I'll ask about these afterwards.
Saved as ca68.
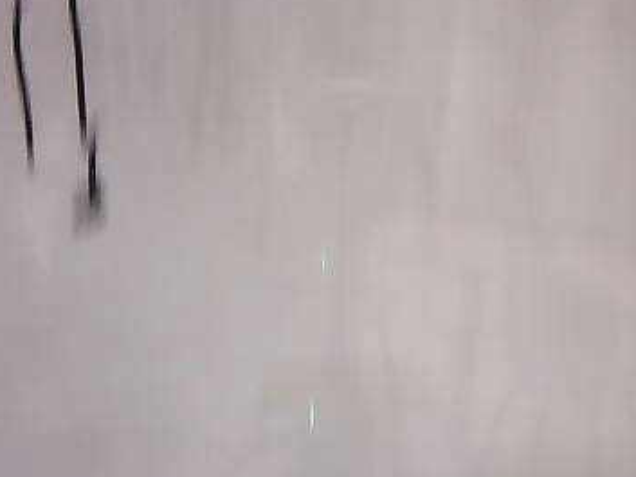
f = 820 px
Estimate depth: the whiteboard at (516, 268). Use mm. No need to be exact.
397
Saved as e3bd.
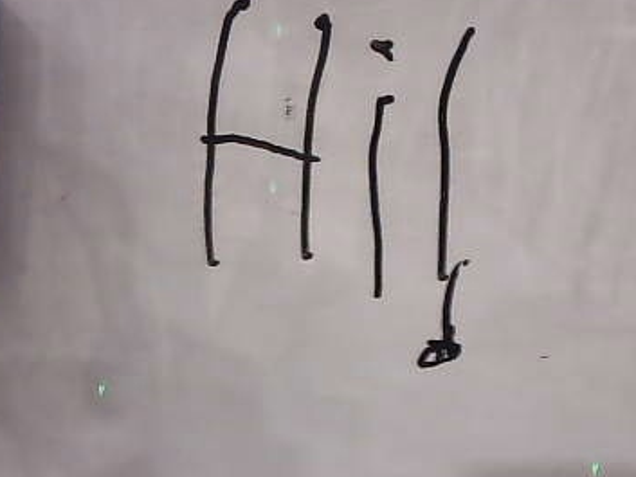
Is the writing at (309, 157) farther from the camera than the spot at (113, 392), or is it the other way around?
spot at (113, 392)
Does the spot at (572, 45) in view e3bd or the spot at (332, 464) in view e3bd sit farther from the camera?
spot at (332, 464) in view e3bd
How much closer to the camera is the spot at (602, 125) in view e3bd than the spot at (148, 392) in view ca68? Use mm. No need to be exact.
154
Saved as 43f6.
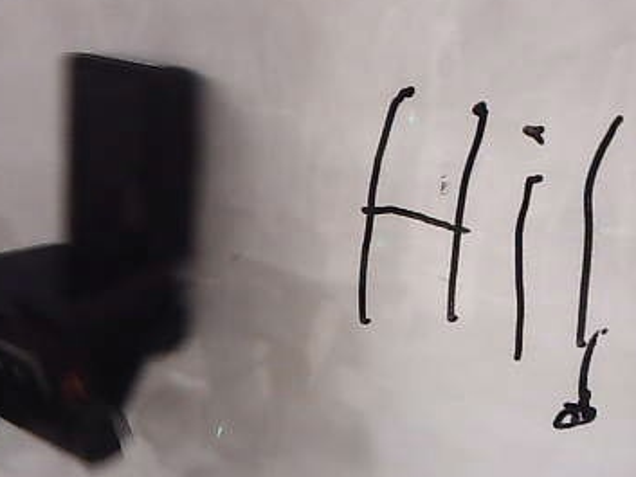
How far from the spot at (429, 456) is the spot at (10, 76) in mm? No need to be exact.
254
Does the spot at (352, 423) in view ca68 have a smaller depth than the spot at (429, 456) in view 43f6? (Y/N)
N.
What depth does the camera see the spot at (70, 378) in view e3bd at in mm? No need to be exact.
359
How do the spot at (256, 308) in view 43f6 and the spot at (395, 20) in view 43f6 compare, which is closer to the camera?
spot at (395, 20) in view 43f6
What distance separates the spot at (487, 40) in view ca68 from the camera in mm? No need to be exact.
379
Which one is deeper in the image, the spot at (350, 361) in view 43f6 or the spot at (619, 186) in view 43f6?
spot at (350, 361) in view 43f6
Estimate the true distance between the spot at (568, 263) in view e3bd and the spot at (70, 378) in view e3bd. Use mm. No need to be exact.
213
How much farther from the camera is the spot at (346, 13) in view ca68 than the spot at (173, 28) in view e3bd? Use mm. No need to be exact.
76
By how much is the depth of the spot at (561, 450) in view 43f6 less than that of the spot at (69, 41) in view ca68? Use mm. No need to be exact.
77
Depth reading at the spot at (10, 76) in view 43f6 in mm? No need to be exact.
399
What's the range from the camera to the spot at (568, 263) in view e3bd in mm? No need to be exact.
276
